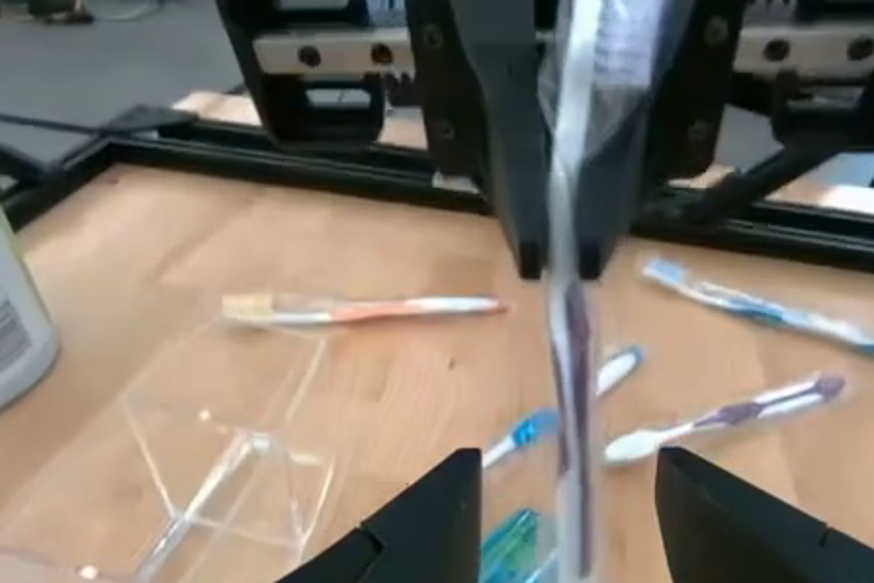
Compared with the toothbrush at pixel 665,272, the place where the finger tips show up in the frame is lower.
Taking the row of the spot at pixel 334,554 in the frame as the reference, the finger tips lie above it.
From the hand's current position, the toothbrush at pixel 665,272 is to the right.
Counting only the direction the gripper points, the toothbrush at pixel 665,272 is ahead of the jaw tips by 38 cm.
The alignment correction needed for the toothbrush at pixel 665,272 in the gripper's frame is 11 cm right and 5 cm down.
